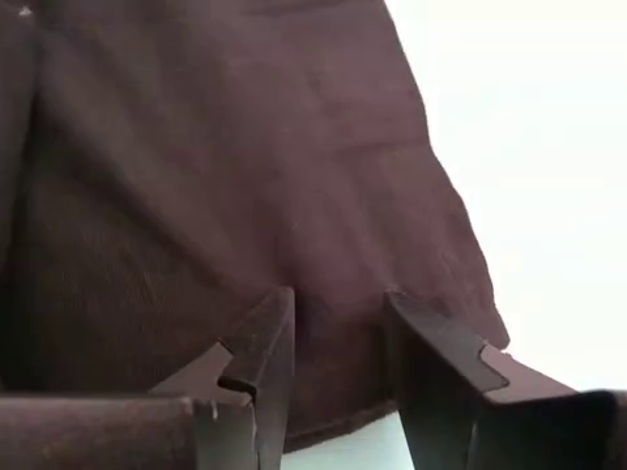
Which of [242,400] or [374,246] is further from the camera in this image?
[374,246]

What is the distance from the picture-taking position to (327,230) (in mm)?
111

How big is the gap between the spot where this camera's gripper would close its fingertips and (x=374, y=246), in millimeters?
20

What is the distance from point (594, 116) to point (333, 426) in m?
0.140

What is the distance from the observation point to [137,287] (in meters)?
0.103

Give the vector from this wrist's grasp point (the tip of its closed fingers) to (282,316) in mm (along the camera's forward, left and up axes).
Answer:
(-23, 12, 2)

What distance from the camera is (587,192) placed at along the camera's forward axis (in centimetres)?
14.6

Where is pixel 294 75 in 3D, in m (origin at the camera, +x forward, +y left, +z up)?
(0.123, 0.006, 0.046)

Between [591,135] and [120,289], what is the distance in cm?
16.1

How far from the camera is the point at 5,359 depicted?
0.321 feet

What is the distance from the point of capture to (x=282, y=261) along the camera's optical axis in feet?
0.356

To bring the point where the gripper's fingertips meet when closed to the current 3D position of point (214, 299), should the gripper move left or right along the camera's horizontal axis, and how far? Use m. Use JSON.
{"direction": "left", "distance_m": 0.031}

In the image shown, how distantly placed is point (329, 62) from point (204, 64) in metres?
0.037

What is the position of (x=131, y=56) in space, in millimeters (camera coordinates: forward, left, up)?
(117, 52, 51)

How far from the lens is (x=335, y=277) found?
10.9cm

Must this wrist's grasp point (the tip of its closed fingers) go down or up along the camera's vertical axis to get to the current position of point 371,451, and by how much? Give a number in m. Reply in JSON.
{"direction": "down", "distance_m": 0.039}

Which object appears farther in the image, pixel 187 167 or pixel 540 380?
pixel 187 167

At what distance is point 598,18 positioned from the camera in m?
0.163

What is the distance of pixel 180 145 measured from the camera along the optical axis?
0.371 feet

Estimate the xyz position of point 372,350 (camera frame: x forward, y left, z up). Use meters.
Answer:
(0.109, -0.015, -0.030)

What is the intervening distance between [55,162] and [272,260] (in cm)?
6.4

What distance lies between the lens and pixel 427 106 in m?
0.137

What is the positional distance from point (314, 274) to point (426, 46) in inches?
3.44

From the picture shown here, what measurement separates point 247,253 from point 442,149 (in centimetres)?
7.1

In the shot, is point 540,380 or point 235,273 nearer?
point 540,380
